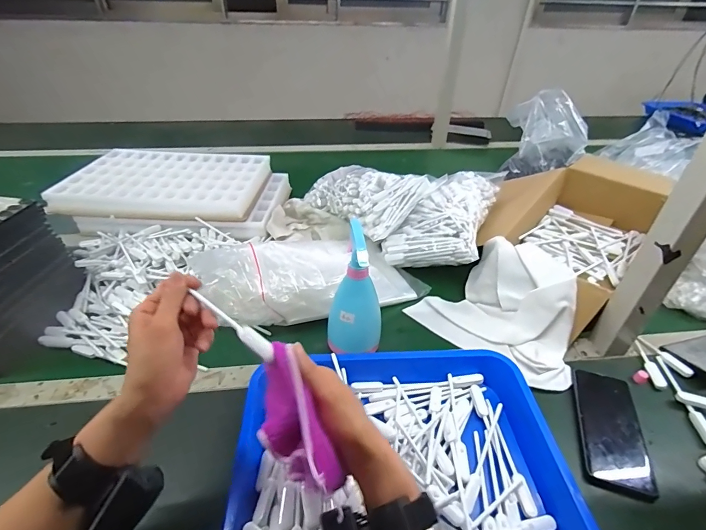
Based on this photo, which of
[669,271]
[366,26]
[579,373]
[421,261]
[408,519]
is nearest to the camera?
[408,519]

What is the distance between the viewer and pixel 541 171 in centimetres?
85.1

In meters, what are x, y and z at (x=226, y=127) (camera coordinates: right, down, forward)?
(-0.475, -0.514, 1.409)

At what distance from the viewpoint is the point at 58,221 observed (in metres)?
0.835

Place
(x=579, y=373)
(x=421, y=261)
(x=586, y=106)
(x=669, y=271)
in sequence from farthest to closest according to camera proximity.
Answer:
(x=586, y=106) > (x=421, y=261) > (x=579, y=373) > (x=669, y=271)

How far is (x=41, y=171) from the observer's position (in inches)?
45.81

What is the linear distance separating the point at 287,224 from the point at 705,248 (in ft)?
2.679

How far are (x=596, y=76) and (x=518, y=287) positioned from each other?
7.173ft

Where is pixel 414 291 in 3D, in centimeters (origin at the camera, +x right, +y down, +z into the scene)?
(11.4, 4.9, 70.3)

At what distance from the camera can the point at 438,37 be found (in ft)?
6.468

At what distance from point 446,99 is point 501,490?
123.3cm

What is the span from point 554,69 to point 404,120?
53.22 inches

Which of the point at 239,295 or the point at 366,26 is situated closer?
the point at 239,295

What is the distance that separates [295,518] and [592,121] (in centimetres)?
184.9

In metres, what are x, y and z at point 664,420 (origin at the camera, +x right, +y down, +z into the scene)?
(0.422, 0.211, 0.510)

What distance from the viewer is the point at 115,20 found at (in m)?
1.809

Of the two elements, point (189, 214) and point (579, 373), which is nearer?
point (579, 373)

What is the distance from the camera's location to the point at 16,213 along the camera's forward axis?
546mm

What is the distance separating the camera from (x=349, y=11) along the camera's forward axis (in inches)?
74.11

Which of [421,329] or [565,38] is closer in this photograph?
[421,329]

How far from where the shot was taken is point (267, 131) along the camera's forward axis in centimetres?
143.5

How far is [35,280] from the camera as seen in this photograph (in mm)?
588

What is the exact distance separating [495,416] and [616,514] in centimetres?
15.1
